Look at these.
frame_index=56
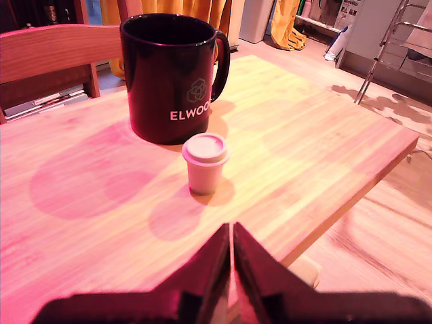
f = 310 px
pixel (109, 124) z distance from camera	0.313 m
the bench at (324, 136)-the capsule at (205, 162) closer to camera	the capsule
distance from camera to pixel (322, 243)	1.096 m
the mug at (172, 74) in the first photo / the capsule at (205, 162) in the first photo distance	0.081 m
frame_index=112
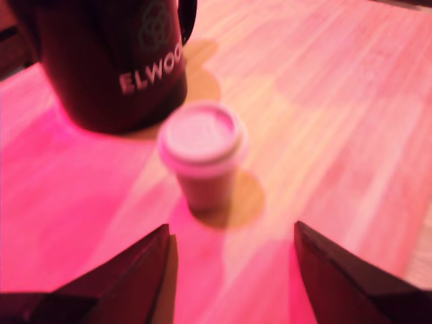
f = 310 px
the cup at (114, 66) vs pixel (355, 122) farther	pixel (355, 122)
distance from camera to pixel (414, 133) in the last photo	0.172 m
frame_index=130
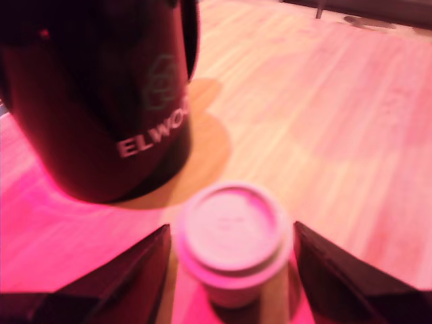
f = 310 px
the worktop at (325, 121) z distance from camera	0.189 m
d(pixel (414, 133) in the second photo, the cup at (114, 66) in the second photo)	0.164 m
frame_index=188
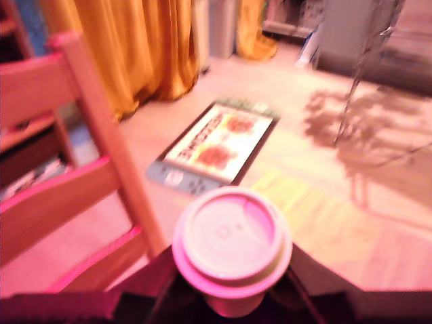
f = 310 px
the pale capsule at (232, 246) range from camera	0.084 m
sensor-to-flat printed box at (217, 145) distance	1.624 m
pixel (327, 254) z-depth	0.292 m
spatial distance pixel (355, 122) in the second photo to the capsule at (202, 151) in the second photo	0.112 m
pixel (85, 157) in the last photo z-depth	1.621 m
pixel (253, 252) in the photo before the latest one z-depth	0.085 m
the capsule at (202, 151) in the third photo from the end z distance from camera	0.112 m
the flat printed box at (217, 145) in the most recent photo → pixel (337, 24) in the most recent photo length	1.257 m
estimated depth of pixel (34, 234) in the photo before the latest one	0.141 m
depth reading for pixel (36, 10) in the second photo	0.128 m
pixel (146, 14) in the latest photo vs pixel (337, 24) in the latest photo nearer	pixel (146, 14) in the latest photo
